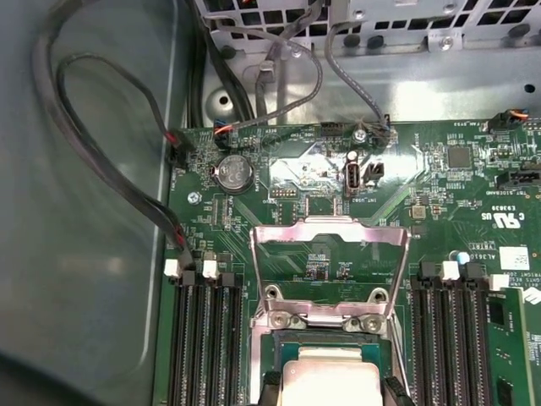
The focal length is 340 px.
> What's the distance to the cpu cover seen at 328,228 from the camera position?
approx. 128 mm
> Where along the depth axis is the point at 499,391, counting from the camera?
approx. 148 mm
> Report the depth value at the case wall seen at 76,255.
approx. 125 mm
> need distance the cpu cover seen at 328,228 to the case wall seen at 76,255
approx. 96 mm
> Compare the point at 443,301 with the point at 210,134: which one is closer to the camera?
the point at 443,301
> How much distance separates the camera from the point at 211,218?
approx. 191 mm
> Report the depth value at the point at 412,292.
approx. 169 mm
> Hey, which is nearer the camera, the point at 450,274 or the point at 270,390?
the point at 270,390
